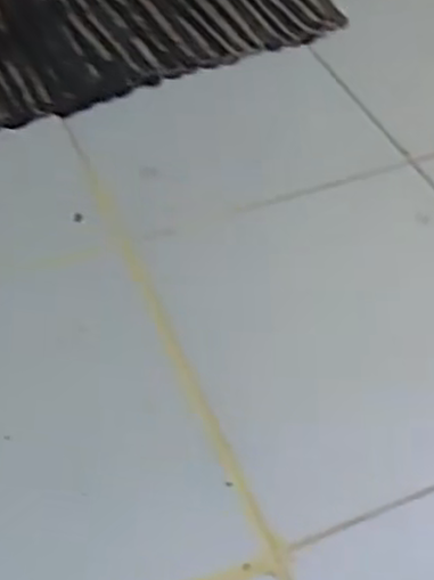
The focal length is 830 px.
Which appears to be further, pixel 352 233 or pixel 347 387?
pixel 352 233

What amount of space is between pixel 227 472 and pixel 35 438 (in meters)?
0.137

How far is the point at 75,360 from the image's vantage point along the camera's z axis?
63.5 centimetres

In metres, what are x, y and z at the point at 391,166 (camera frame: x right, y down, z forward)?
(0.167, -0.118, 0.792)

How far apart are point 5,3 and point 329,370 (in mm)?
591

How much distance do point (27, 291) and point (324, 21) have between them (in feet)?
1.630

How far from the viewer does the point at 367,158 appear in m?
0.796

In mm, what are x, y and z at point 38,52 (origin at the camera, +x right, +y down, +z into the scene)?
(-198, -262, 897)

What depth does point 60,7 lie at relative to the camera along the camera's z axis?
3.115ft

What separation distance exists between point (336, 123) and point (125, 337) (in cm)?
33.1

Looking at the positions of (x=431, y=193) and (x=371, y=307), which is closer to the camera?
(x=371, y=307)

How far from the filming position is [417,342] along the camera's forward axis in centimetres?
67.7

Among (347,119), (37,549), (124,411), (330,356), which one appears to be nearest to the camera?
(37,549)

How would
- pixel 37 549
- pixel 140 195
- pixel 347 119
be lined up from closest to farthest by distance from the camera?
pixel 37 549, pixel 140 195, pixel 347 119

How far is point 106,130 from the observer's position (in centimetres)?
80.7

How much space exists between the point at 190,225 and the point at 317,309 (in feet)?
0.441

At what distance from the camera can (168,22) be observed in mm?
941

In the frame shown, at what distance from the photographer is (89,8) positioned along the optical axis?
0.953 m

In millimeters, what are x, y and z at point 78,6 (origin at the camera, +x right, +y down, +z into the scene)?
(-163, -333, 950)

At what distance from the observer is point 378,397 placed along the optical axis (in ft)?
2.168

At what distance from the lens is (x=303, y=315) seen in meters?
0.685

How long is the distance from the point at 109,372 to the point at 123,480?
8.6cm

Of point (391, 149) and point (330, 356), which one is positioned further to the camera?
point (391, 149)
